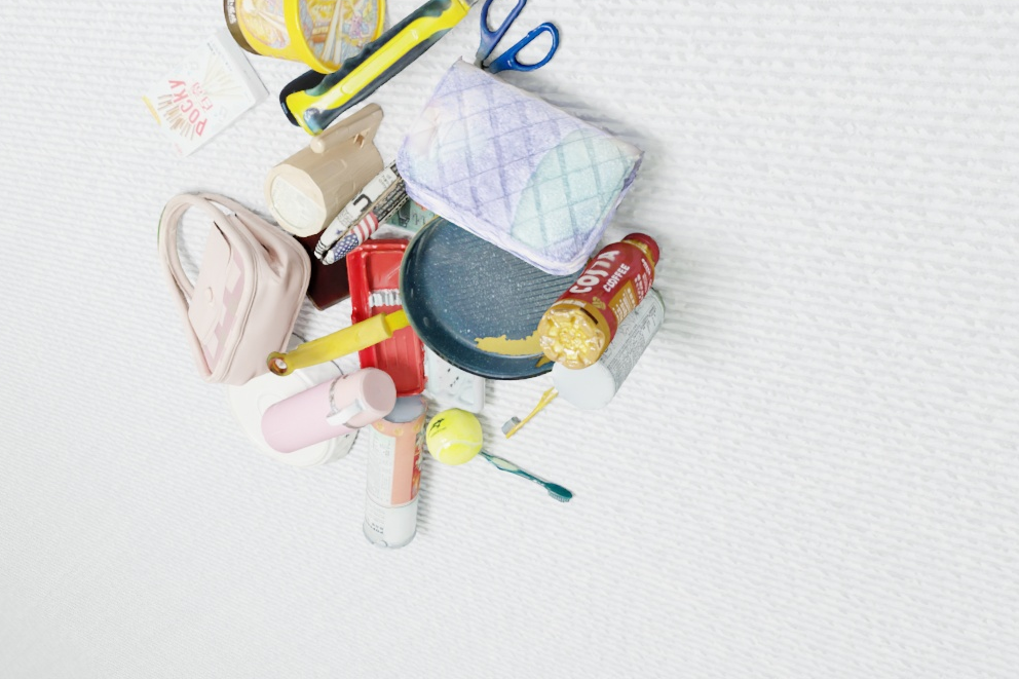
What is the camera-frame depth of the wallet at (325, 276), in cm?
108.2
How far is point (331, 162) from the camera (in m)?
0.92
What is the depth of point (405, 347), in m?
1.01
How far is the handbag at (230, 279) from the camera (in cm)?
113.6
